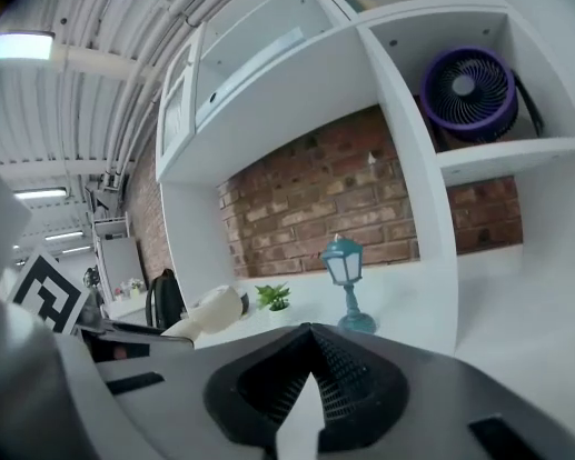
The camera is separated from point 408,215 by 16.1 inches.
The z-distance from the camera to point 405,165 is 10.8 inches.
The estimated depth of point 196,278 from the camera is 23.4 inches.
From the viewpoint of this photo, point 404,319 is 10.0 inches away.
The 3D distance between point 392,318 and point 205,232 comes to 27.4 inches.
